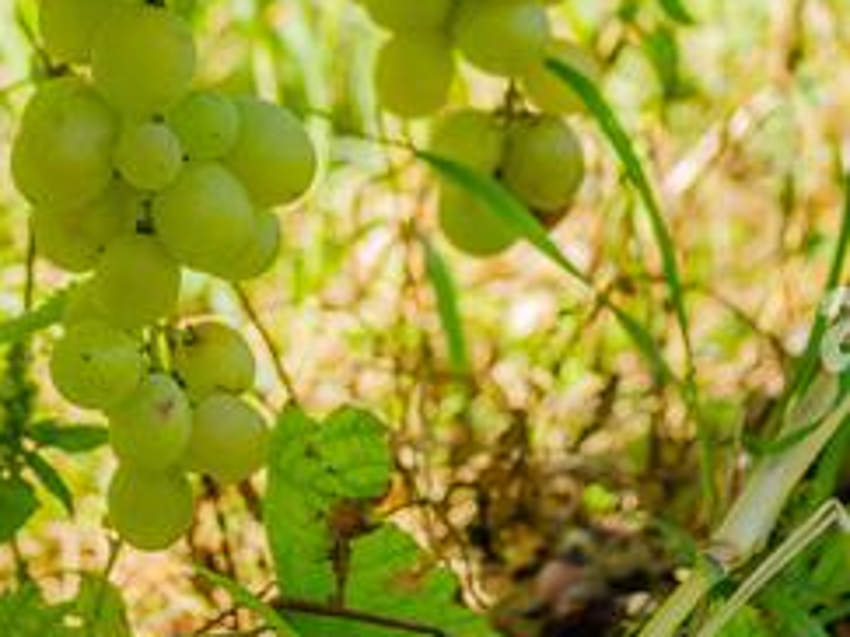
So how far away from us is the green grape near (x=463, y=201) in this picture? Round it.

66cm

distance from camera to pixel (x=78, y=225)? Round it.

50cm

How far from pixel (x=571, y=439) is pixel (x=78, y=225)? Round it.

32cm

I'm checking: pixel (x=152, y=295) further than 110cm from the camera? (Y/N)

N

